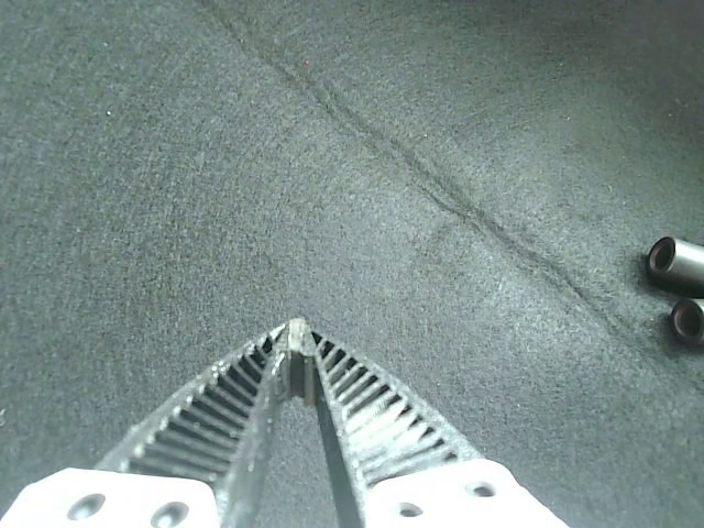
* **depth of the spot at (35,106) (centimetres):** 19.2
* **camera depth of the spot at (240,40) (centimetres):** 21.8
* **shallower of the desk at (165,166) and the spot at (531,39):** desk at (165,166)
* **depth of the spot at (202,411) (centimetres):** 9.3
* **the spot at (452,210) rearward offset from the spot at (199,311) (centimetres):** 2.7
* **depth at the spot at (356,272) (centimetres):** 18.1
